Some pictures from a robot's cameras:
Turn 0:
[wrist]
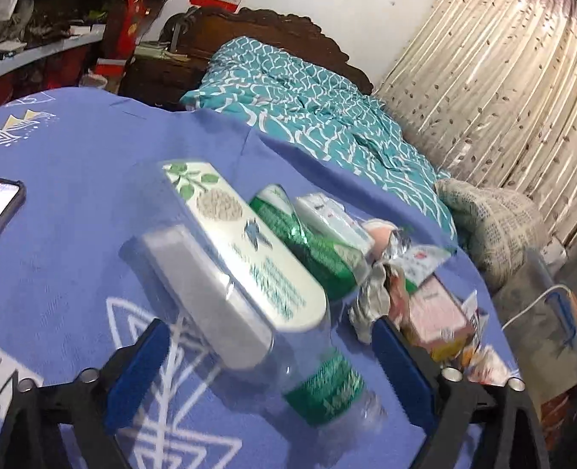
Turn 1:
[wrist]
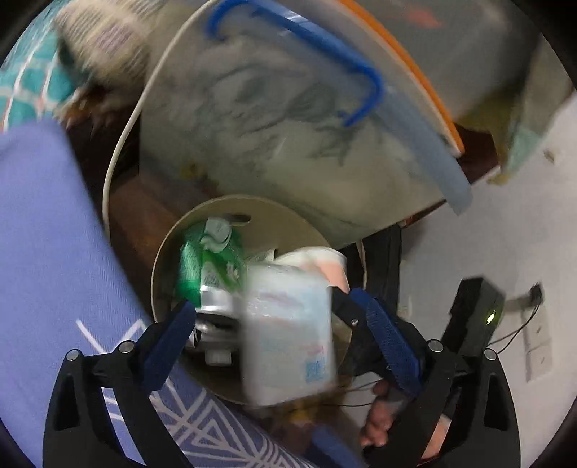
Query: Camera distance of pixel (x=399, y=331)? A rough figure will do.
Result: 80 mm
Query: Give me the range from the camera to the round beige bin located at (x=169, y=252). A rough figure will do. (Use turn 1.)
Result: 159 mm
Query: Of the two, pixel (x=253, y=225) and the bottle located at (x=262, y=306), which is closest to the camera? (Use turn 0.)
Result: The bottle located at (x=262, y=306)
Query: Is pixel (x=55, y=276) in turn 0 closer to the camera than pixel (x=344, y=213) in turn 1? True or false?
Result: True
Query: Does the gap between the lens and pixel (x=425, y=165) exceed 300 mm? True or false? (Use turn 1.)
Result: False
